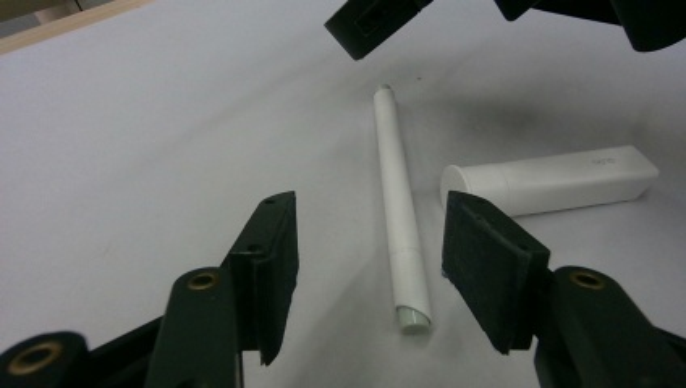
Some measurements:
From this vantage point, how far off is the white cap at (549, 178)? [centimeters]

The camera is 14.6 cm from the white cap at (549, 178).

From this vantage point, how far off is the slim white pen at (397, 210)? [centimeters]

The camera is 15.6 cm from the slim white pen at (397, 210).

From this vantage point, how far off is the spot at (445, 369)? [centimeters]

The camera is 12.0 cm from the spot at (445, 369).

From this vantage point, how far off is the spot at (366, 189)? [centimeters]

The camera is 17.6 cm from the spot at (366, 189).

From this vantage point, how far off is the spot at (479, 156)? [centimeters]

The camera is 19.0 cm from the spot at (479, 156).

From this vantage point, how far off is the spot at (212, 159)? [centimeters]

The camera is 19.3 cm from the spot at (212, 159).

